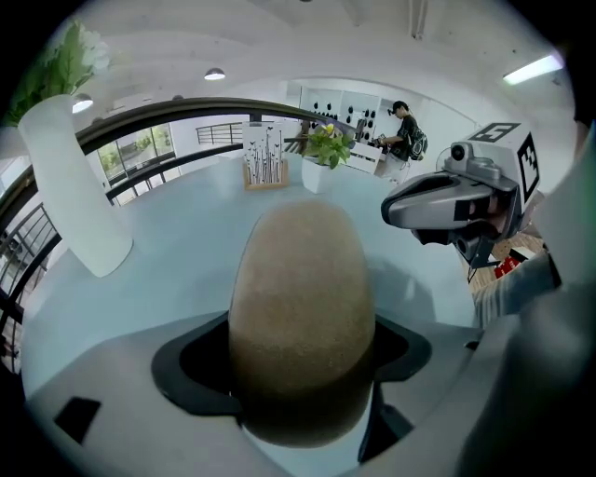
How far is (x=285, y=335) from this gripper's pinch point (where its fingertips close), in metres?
0.06

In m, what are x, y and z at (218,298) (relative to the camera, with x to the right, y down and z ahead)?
(-0.084, 0.062, 0.131)

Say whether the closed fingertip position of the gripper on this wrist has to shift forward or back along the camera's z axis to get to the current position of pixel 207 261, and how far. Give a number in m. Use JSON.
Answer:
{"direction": "forward", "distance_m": 0.051}

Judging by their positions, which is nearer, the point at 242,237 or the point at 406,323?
the point at 406,323

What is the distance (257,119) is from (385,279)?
34.84 inches

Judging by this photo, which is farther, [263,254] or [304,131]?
[304,131]

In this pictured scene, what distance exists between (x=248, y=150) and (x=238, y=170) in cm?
15.4

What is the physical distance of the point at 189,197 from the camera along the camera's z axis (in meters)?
0.26

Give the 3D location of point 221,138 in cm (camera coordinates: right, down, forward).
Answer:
(-250.9, -337.5, 370.4)

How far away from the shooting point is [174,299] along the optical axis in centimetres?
11.9

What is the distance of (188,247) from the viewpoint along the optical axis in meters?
0.17

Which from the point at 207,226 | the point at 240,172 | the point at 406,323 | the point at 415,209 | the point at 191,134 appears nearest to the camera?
the point at 415,209

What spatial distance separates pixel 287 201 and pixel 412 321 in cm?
28.4

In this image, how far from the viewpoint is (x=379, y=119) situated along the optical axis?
9.011ft

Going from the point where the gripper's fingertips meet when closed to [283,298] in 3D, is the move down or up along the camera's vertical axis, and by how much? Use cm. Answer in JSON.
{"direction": "up", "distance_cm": 2.6}

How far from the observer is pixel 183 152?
3.51 metres

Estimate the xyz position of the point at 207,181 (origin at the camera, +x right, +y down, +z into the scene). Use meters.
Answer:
(-0.245, -0.161, 0.328)

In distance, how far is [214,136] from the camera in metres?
3.69

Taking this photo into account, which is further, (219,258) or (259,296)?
(219,258)

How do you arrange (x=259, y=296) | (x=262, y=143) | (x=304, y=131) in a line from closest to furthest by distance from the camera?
(x=259, y=296) < (x=262, y=143) < (x=304, y=131)

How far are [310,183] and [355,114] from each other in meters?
4.44

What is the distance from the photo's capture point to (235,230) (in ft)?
0.67

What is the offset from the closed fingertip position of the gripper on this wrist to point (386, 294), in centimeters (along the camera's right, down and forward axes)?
(10.6, 1.7, 4.6)

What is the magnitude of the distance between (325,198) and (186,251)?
279 millimetres

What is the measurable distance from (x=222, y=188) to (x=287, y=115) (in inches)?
31.87

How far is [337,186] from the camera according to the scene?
367 mm

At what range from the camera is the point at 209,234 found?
194mm
